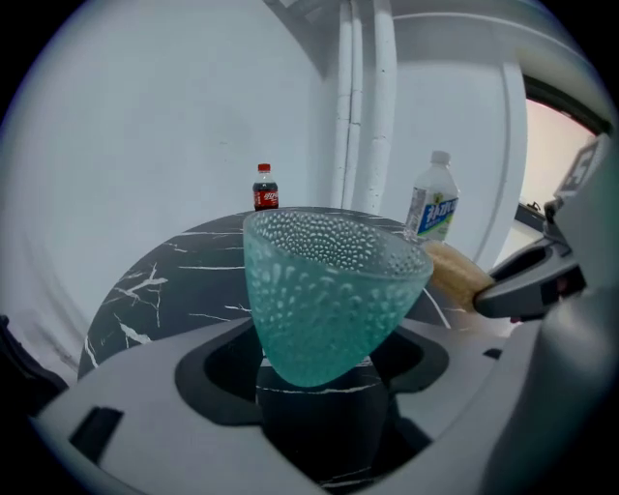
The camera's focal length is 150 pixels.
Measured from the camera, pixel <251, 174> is 24.8 inches away.
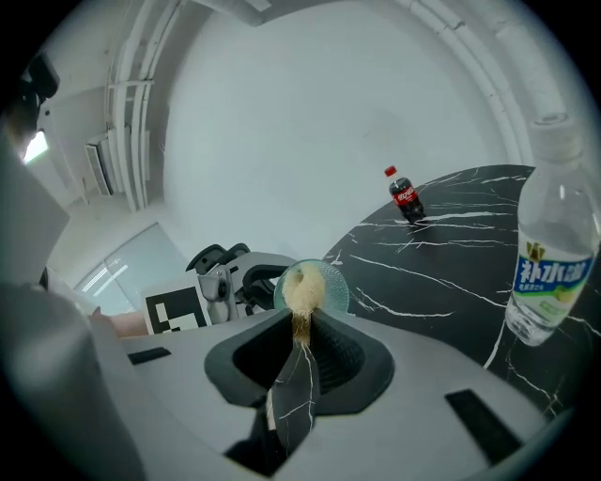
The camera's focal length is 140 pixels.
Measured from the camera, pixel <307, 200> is 34.1 inches away.
